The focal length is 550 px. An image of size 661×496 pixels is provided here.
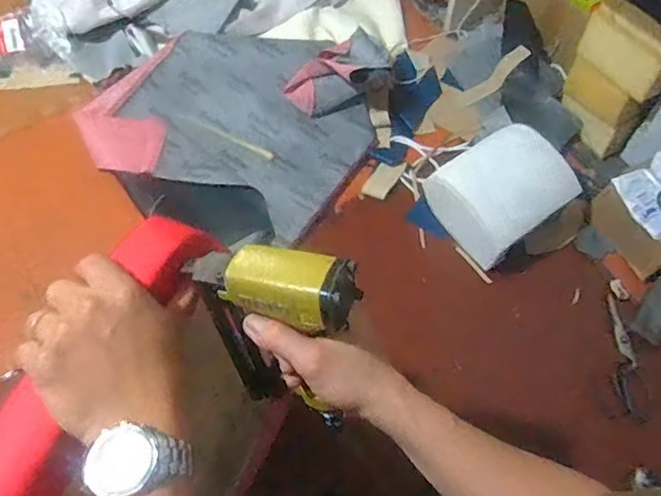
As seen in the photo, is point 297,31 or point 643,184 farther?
point 297,31

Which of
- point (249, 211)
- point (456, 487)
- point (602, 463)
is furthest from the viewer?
point (249, 211)

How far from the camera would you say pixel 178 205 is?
3.198ft

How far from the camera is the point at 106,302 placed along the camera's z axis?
1.240 feet

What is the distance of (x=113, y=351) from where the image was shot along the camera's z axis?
1.183 feet

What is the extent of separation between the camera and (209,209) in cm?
97.5

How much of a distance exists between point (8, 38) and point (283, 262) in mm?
1053

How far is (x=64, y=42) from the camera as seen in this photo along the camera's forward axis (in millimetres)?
1135

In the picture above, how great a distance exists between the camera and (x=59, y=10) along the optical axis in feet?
3.706

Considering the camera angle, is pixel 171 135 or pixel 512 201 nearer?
pixel 512 201

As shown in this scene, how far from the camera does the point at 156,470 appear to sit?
334 millimetres

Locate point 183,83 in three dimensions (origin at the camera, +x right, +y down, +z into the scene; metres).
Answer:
(-0.291, -0.325, 1.099)

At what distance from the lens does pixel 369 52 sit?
1038mm

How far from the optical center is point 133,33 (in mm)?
1147

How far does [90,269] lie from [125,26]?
90.9 cm

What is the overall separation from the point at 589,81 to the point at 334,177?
0.484 m

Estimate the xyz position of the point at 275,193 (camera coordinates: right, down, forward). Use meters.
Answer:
(-0.099, -0.099, 0.998)

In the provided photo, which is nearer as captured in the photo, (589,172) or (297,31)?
(589,172)

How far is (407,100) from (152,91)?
503mm

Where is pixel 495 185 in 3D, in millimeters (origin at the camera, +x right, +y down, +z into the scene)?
(262, -99, 866)

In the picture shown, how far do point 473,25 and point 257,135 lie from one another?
551 millimetres

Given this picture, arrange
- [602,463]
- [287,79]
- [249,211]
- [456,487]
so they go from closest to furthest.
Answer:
[456,487], [602,463], [249,211], [287,79]

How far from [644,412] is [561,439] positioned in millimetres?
131
